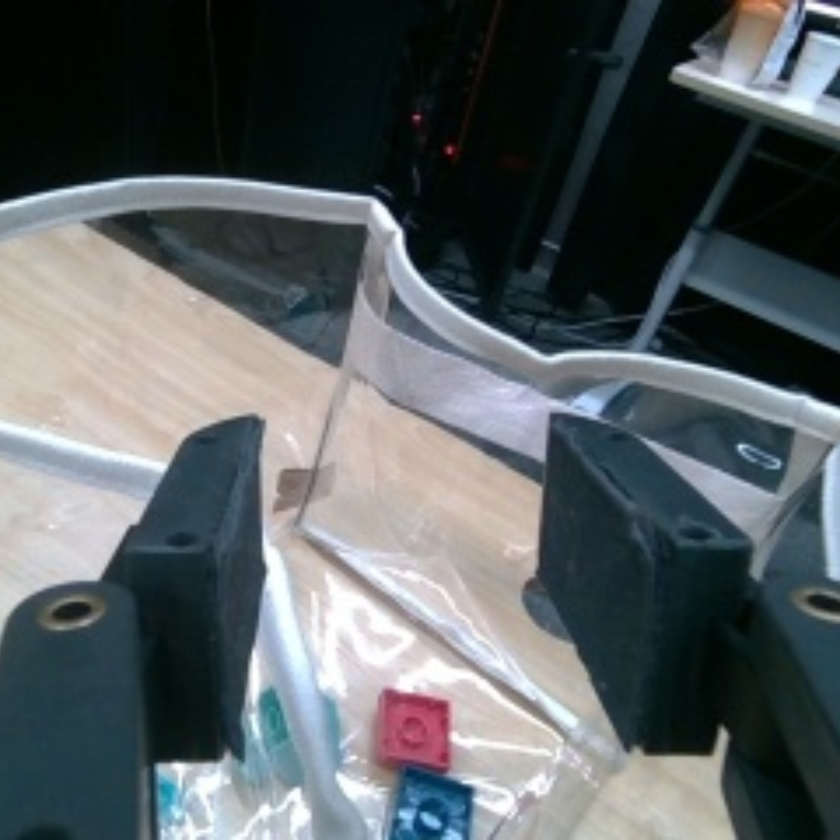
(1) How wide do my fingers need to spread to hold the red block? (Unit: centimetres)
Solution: ~3.1 centimeters.
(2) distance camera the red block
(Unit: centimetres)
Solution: ~33.0 centimeters.
